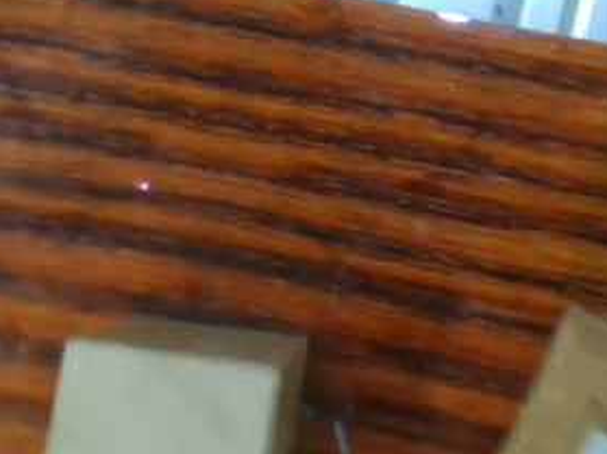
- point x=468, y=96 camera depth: 0.307 metres
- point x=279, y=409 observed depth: 0.267 metres
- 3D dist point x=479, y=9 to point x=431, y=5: 0.015 metres
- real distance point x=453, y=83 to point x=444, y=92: 0.004 metres
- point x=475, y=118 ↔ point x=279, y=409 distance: 0.111 metres
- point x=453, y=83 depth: 0.307 metres
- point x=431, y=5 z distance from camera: 0.308 metres
